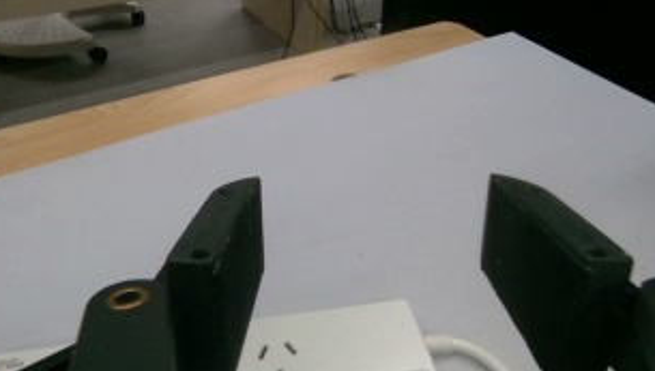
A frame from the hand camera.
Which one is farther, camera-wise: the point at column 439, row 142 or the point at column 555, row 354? the point at column 439, row 142
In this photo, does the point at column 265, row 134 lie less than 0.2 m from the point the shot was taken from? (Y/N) N
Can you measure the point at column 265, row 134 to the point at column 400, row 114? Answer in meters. 0.132 m
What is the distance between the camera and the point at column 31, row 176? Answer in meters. 0.340 m
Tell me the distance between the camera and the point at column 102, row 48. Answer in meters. 1.563 m
